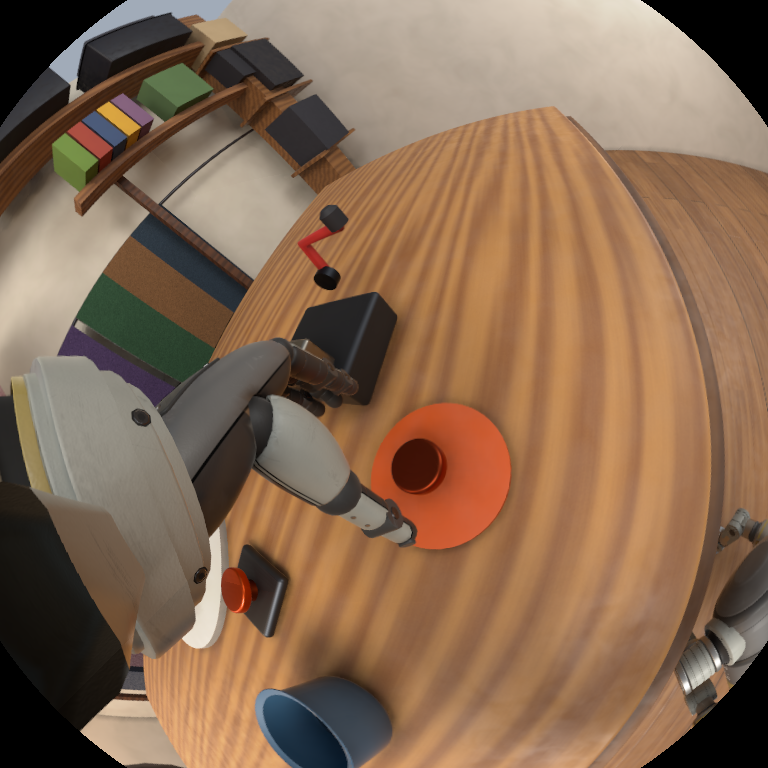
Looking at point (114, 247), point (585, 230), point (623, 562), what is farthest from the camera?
point (114, 247)

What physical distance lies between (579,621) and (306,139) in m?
2.366

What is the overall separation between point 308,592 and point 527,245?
20.86 inches

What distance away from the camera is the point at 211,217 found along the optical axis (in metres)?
1.342

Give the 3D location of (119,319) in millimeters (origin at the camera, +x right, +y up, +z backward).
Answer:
(-1299, 317, -902)

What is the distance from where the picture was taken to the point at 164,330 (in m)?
1.115

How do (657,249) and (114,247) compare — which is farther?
(114,247)

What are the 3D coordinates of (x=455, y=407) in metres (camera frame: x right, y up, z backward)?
(0.071, -0.023, -0.268)

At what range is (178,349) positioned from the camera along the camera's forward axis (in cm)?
118.9

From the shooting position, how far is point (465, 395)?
277 mm

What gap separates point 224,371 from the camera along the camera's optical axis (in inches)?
2.80

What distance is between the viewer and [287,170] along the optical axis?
5.696 ft

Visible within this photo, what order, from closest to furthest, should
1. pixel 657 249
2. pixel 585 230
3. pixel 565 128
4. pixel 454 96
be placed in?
pixel 657 249, pixel 585 230, pixel 565 128, pixel 454 96

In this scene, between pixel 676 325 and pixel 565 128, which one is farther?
pixel 565 128

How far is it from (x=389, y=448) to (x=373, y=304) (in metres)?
0.175

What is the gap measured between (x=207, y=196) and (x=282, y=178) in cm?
69.8

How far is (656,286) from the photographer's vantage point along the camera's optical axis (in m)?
0.189

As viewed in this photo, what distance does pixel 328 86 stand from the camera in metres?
1.464

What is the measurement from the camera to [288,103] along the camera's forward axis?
1151mm

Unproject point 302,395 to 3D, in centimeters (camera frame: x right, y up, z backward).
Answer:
(-5.2, -0.7, -17.2)

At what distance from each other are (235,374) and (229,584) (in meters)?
0.372

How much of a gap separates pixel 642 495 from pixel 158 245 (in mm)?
1849

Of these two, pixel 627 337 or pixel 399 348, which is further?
pixel 399 348
